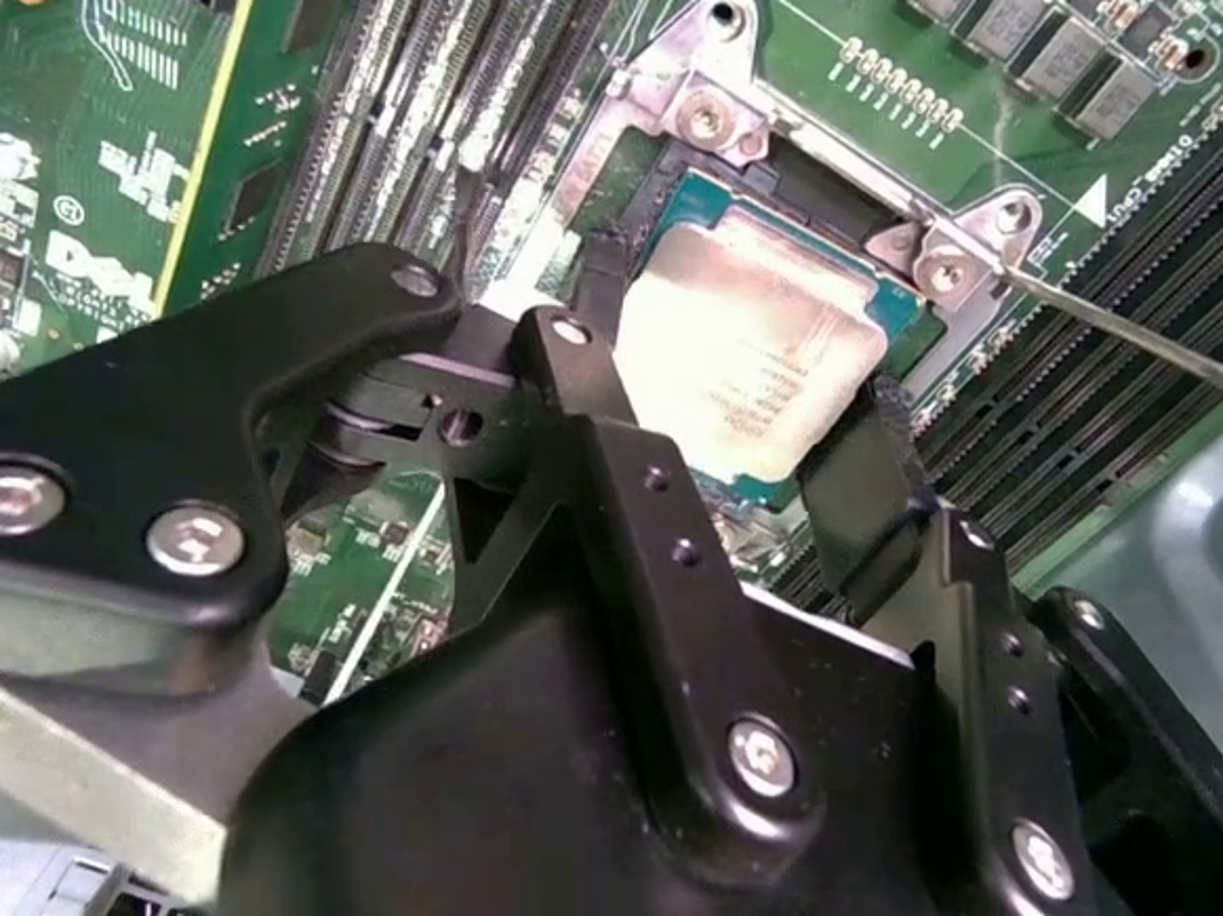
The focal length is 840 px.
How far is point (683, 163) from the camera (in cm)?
13.2
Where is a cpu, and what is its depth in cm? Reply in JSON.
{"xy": [771, 335], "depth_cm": 13.6}
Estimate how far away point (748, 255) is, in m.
0.132
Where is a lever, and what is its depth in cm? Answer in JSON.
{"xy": [1181, 359], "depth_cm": 9.9}
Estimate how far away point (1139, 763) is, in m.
0.097
